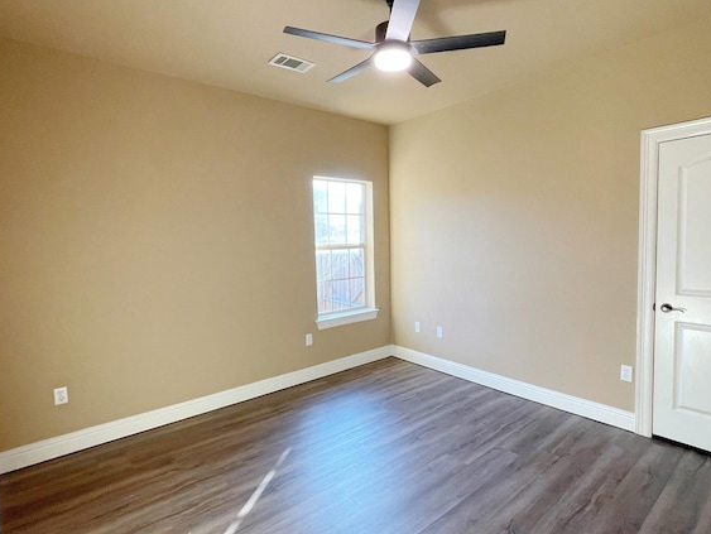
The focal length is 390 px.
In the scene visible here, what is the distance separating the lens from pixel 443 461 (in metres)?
2.52

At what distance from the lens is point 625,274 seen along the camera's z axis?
2.74 metres

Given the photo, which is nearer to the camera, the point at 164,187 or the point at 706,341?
the point at 706,341

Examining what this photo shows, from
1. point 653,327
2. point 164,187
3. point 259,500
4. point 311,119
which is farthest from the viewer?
point 311,119

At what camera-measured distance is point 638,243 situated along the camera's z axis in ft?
8.69

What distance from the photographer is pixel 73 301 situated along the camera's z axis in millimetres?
2814

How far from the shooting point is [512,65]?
9.51 feet

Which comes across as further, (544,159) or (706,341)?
(544,159)

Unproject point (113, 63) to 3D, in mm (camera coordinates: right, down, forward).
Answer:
(-1748, -1474, 2883)

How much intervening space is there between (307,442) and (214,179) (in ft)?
7.34

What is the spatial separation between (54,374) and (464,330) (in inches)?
132

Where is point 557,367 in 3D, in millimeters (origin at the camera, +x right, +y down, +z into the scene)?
(1693, 843, 3186)

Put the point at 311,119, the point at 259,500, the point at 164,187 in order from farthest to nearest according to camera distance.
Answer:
the point at 311,119 → the point at 164,187 → the point at 259,500

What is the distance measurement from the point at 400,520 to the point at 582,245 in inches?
91.9

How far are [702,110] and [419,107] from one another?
89.5 inches

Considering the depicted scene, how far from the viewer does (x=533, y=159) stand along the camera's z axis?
10.6ft

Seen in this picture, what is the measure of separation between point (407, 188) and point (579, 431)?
2.83m

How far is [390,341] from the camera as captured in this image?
187 inches

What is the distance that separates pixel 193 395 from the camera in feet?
11.0

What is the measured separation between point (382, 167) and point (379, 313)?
1.72 metres

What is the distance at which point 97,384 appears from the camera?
2924 mm

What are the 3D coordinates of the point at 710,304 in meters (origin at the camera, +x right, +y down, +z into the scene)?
(2.27, 0.24, 2.39)

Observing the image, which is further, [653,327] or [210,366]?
[210,366]
